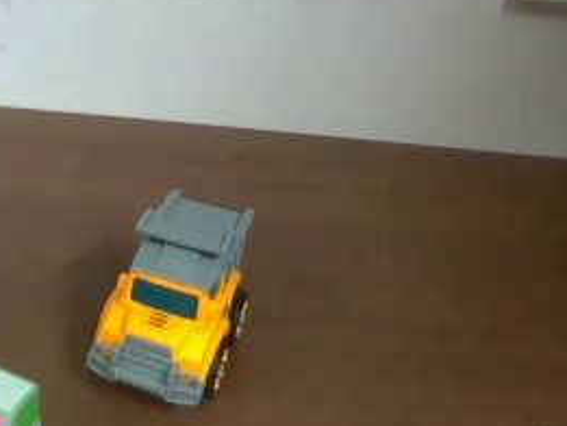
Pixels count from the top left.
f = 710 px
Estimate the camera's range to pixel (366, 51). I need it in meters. 0.638 m
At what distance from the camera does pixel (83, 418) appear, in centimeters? 31.3 cm
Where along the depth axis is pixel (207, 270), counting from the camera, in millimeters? 334 mm
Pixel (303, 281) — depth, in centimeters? 45.2 cm
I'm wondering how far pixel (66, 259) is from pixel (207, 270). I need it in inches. 4.8 in
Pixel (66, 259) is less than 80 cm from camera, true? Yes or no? yes
